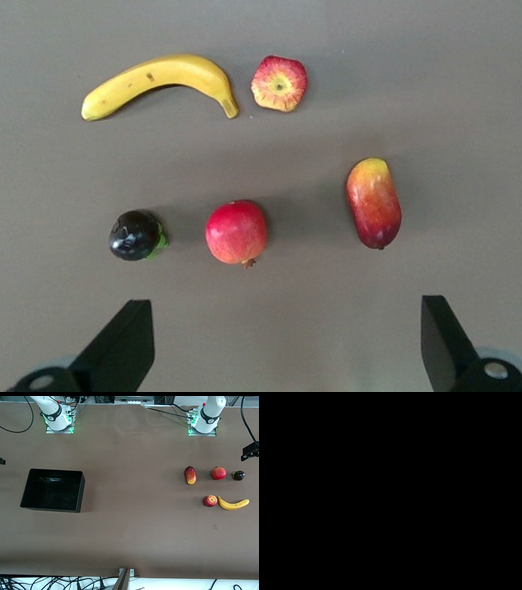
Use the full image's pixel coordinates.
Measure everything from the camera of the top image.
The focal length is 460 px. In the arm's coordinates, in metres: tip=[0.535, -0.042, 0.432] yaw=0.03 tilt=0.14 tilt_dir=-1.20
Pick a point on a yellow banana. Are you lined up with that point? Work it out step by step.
Yellow banana: pixel (164, 80)
Spot straight below the gripper: (294, 109)
Error right in the image: about -0.153 m
Error up in the image: about 0.046 m
Image right, in the arm's axes = (cos(yaw), sin(yaw)) = (cos(0.03), sin(0.03)) = (1.000, 0.030)
Image up, in the arm's axes = (-sin(yaw), cos(yaw)) = (-0.030, 1.000)
Move = error right * image right + error up * image up = -0.153 * (1.000, 0.030) + 0.046 * (-0.030, 1.000) = (-0.154, 0.041) m
Goal = tip + move = (0.535, -0.042) + (-0.154, 0.041) = (0.381, -0.001) m
Length of the move = sqrt((-0.154)^2 + 0.041^2) = 0.159 m
Lined up (within 0.02 m)? 0.159 >= 0.02, so no
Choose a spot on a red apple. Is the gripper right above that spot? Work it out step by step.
Red apple: pixel (281, 83)
Spot straight below the gripper: (294, 109)
Error right in the image: about -0.015 m
Error up in the image: about 0.040 m
Image right, in the arm's axes = (cos(yaw), sin(yaw)) = (cos(0.03), sin(0.03)) = (1.000, 0.030)
Image up, in the arm's axes = (-sin(yaw), cos(yaw)) = (-0.030, 1.000)
Move = error right * image right + error up * image up = -0.015 * (1.000, 0.030) + 0.040 * (-0.030, 1.000) = (-0.016, 0.040) m
Goal = tip + move = (0.535, -0.042) + (-0.016, 0.040) = (0.519, -0.002) m
Length of the move = sqrt((-0.016)^2 + 0.040^2) = 0.043 m
Lined up (within 0.02 m)? 0.043 >= 0.02, so no
